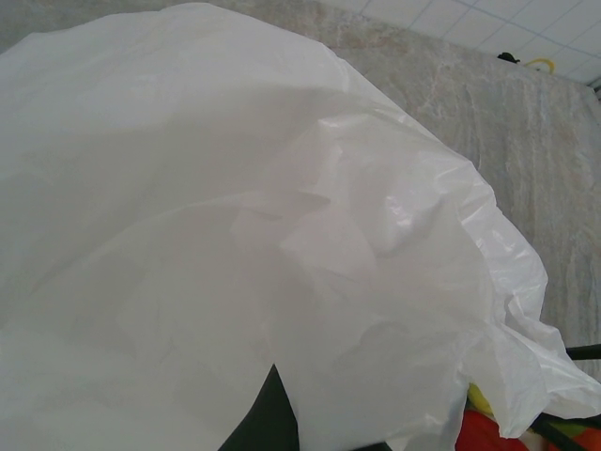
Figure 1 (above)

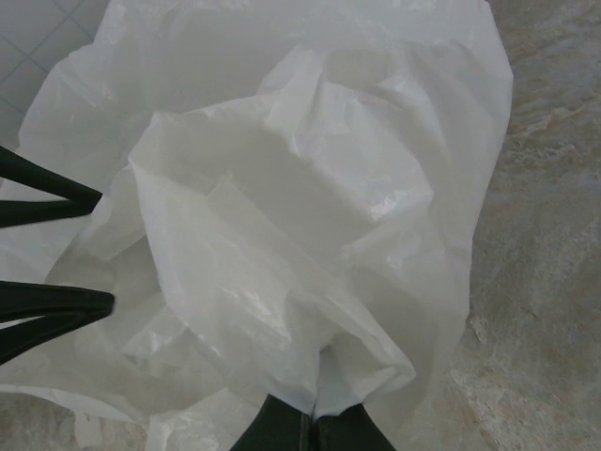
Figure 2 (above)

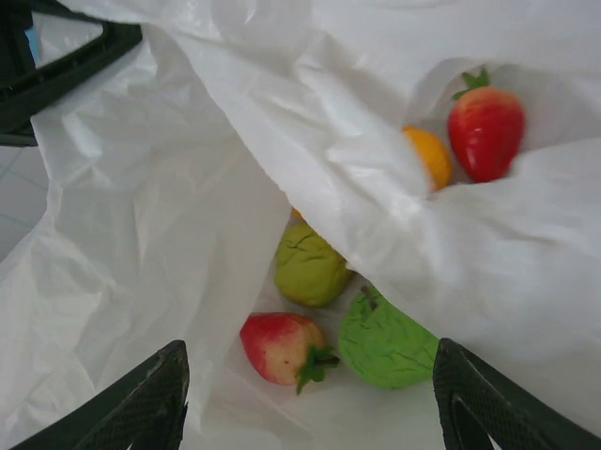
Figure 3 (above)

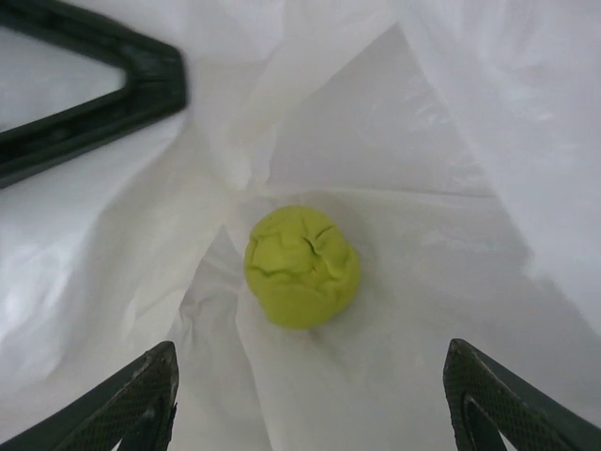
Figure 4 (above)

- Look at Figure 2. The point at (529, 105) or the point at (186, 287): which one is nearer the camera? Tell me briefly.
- The point at (186, 287), I think.
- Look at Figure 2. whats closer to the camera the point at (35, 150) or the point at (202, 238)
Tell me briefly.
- Going with the point at (202, 238).
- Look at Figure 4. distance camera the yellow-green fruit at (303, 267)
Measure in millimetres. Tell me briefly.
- The depth is 201 mm.
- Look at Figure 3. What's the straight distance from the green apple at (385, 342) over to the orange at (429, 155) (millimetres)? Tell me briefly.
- Best guess: 146 mm.
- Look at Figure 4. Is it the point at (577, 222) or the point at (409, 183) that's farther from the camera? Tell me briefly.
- Farther: the point at (409, 183)
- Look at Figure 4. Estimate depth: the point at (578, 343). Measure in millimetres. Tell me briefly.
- Roughly 163 mm.
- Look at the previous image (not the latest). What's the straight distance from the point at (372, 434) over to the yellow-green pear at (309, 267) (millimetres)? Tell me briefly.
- It's about 127 mm.
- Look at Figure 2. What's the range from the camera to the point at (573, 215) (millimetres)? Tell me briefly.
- About 203 mm.
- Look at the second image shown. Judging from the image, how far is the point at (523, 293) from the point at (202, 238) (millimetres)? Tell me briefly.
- It's about 178 mm.
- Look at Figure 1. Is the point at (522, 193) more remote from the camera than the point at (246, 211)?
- Yep.
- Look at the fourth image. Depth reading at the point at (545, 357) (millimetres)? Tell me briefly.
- Approximately 167 mm.
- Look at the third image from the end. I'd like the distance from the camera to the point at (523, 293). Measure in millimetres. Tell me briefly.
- 196 mm from the camera.
